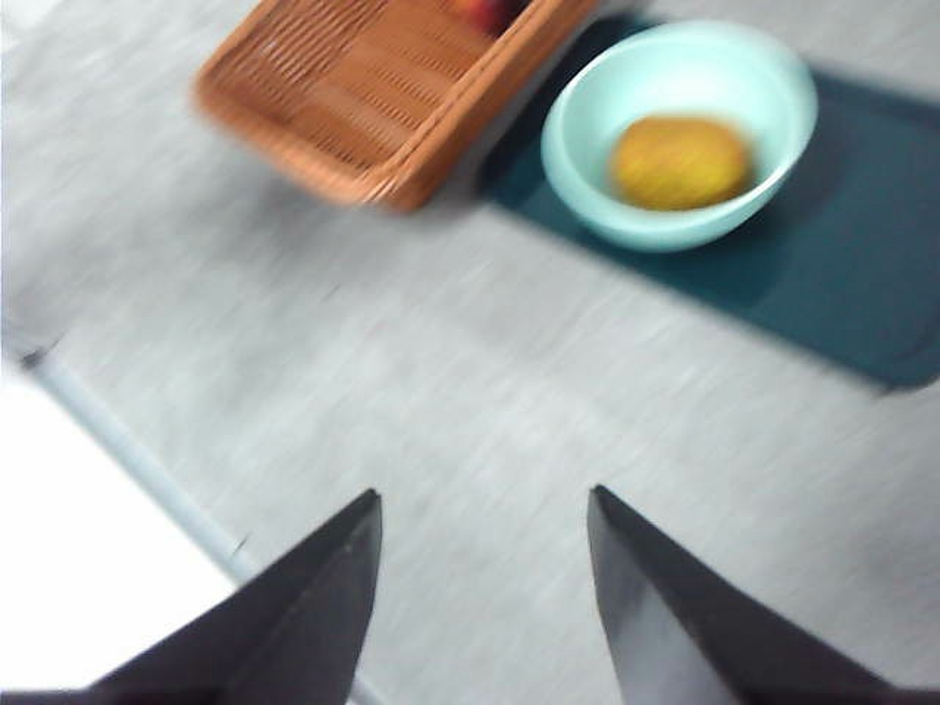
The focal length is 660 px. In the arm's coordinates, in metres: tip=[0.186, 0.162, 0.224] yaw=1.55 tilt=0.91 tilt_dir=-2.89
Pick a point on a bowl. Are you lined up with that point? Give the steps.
Bowl: pixel (646, 91)
Spot straight below the gripper: (625, 624)
Offset right in the picture ≈ 0.041 m
Offset up in the picture ≈ 0.267 m
Picture right, in the arm's axes = (cos(yaw), sin(yaw)) = (cos(1.55), sin(1.55)) = (0.021, 1.000)
Picture up, in the arm's axes = (-sin(yaw), cos(yaw)) = (-1.000, 0.021)
Move = offset right × picture right + offset up × picture up = 0.041 × (0.021, 1.000) + 0.267 × (-1.000, 0.021) = (-0.266, 0.047) m
Goal = tip + move = (0.186, 0.162) + (-0.266, 0.047) = (-0.080, 0.209) m
Distance to move = √((-0.266)² + 0.047²) = 0.270 m
Lined up (within 0.02 m)? 0.270 ≥ 0.02, so no
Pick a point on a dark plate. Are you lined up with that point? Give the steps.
Dark plate: pixel (867, 281)
Spot straight below the gripper: (625, 624)
Offset right in the picture ≈ 0.129 m
Offset up in the picture ≈ 0.150 m
Picture right, in the arm's axes = (cos(yaw), sin(yaw)) = (cos(1.55), sin(1.55)) = (0.021, 1.000)
Picture up, in the arm's axes = (-sin(yaw), cos(yaw)) = (-1.000, 0.021)
Move = offset right × picture right + offset up × picture up = 0.129 × (0.021, 1.000) + 0.150 × (-1.000, 0.021) = (-0.147, 0.132) m
Goal = tip + move = (0.186, 0.162) + (-0.147, 0.132) = (0.039, 0.294) m
Distance to move = √((-0.147)² + 0.132²) = 0.198 m
Lined up (within 0.02 m)? 0.198 ≥ 0.02, so no
